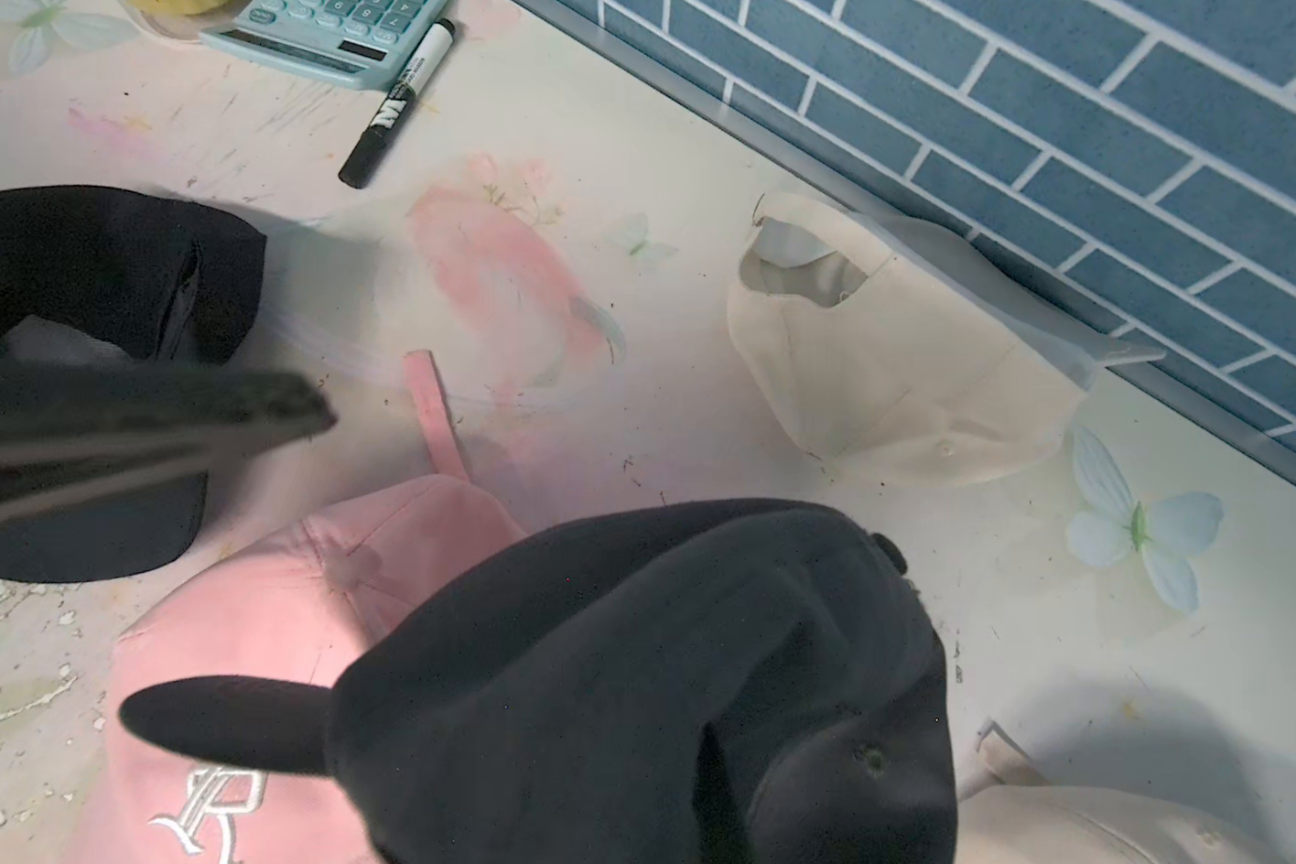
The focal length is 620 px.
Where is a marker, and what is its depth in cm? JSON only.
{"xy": [362, 161], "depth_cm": 44.1}
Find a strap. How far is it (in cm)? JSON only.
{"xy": [417, 362], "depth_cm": 40.3}
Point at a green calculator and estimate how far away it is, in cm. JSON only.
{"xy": [338, 19], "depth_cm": 46.1}
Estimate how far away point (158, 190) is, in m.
0.432
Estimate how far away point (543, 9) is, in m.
0.514
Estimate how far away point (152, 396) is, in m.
0.067
